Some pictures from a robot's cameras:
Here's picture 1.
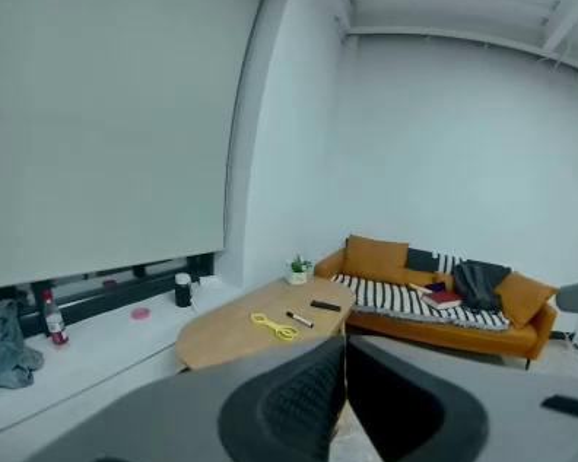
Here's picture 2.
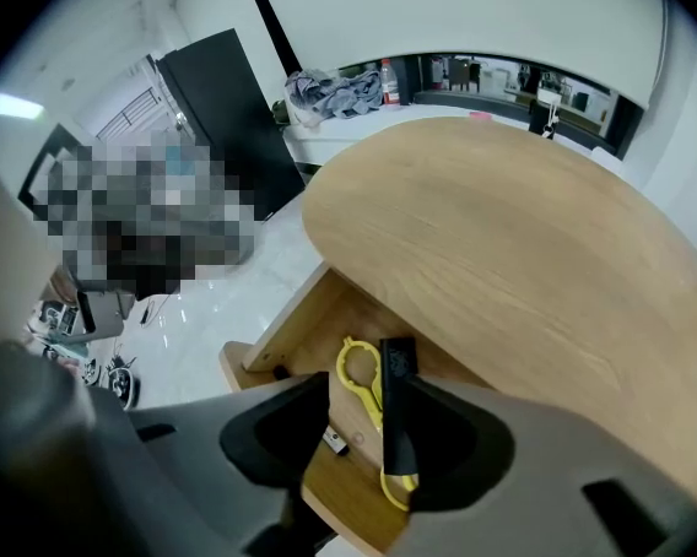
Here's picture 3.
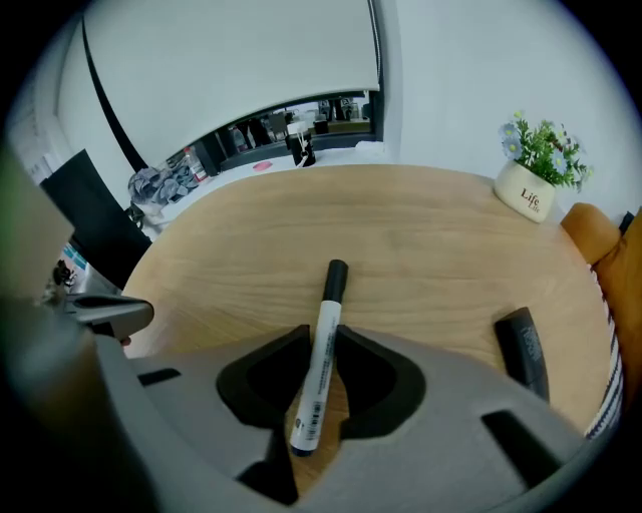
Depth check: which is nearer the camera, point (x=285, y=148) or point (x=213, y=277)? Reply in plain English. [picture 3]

Between point (x=285, y=148) and point (x=213, y=277), the one that comes first in depth is point (x=213, y=277).

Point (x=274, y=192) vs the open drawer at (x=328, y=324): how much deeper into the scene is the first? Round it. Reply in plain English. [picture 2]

The depth of point (x=274, y=192) exceeds that of the open drawer at (x=328, y=324) by 0.8 meters.

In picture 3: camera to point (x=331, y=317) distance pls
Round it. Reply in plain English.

Looking through the camera, point (x=331, y=317) is about 0.1 meters away.

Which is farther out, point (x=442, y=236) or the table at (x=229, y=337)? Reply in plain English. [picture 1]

Of the two, point (x=442, y=236) and the table at (x=229, y=337), the farther is point (x=442, y=236).

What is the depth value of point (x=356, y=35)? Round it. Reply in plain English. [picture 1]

Point (x=356, y=35) has a depth from the camera of 1.8 meters.

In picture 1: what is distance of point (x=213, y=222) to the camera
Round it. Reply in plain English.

The camera is separated from point (x=213, y=222) by 1.3 meters.

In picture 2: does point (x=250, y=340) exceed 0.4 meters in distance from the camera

Yes

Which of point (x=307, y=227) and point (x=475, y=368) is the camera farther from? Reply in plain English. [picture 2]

Seen from the camera, of point (x=307, y=227) and point (x=475, y=368) the further one is point (x=307, y=227).

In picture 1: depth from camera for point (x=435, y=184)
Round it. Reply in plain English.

The camera sees point (x=435, y=184) at a depth of 1.6 meters.

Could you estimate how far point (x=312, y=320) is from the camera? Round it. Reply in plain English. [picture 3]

Point (x=312, y=320) sits 0.1 meters from the camera.

